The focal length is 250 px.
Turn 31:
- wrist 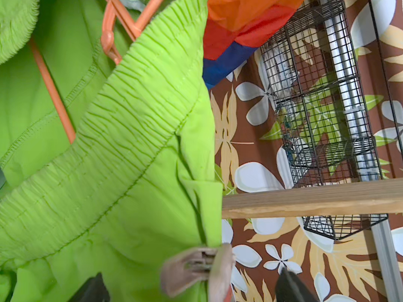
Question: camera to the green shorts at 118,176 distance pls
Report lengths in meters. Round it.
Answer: 0.15 m.

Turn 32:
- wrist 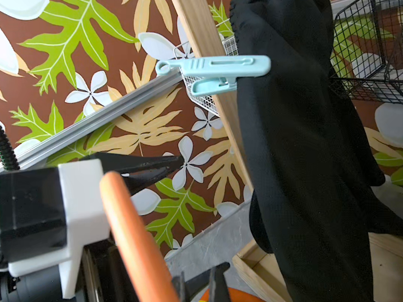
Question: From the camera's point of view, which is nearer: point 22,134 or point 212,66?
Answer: Point 212,66.

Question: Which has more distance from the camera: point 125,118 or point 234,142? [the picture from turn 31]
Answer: Point 234,142.

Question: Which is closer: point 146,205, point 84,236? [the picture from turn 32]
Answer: Point 84,236.

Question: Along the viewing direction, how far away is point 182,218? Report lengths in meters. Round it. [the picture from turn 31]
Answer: 0.14 m.

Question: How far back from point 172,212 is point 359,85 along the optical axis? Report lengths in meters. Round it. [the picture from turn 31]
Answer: 0.34 m.

